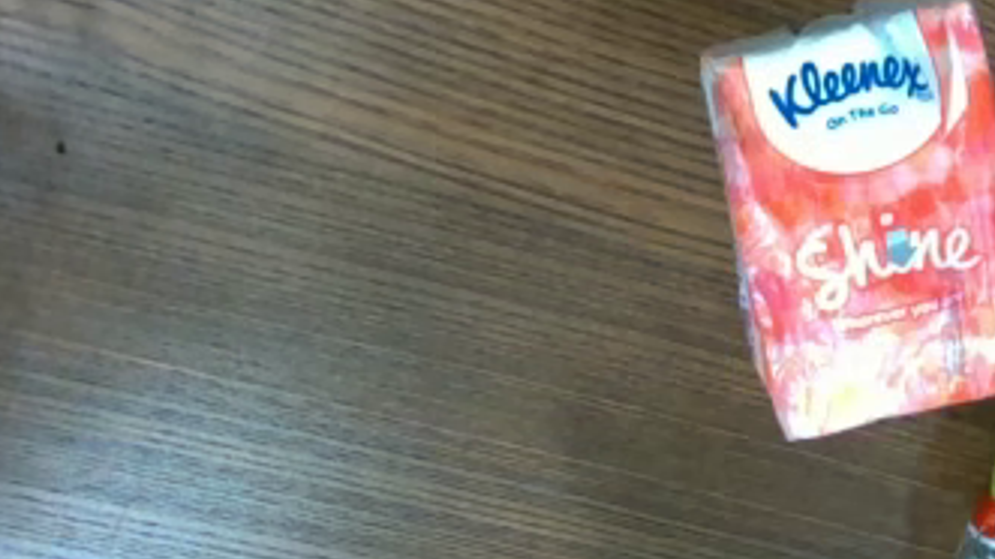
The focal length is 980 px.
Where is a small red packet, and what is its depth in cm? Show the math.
Pixel: (891, 308)
Opposite edges: (828, 23), (918, 409)
Size in the image = sqrt((918 - 828)**2 + (409 - 23)**2) = 396 px
Real size ~ 7.3 cm
Depth = focal length * real size / size in the image = 980 * 7.3 / 396 = 18.1 cm
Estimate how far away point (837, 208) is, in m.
0.177
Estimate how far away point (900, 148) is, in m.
0.173
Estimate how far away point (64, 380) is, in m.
0.213
